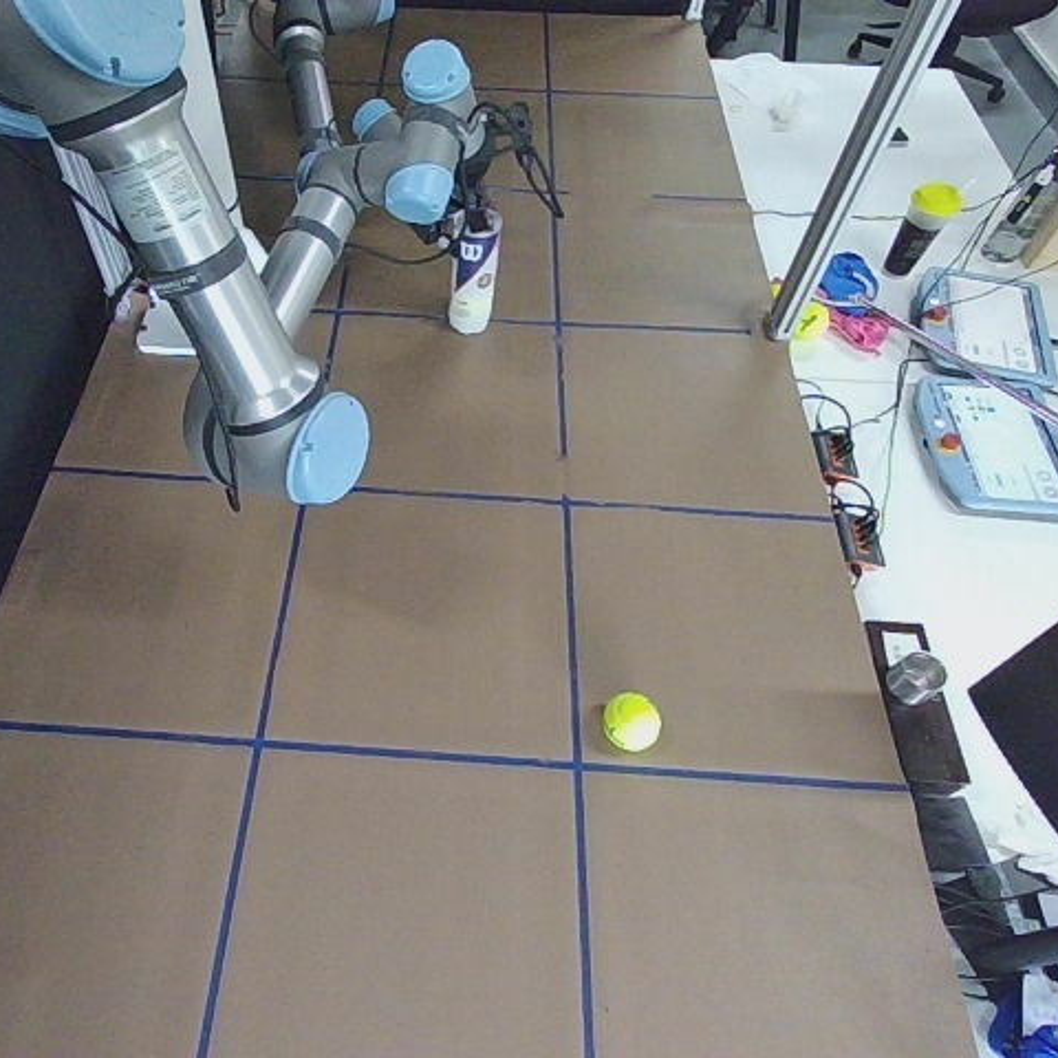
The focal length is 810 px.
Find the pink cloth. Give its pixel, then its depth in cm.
(869, 333), 157.2 cm
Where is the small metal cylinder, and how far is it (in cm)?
(913, 679), 107.9 cm
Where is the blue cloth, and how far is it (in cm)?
(849, 276), 167.7 cm
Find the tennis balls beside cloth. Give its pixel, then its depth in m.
(812, 322), 1.549 m
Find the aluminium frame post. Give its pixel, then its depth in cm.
(911, 62), 104.2 cm
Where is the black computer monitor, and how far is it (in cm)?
(1054, 706), 88.4 cm
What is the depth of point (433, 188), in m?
0.96
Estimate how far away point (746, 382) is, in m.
1.38
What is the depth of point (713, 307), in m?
1.49
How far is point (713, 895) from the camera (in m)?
0.92
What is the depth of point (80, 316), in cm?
153.9
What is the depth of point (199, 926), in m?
0.90
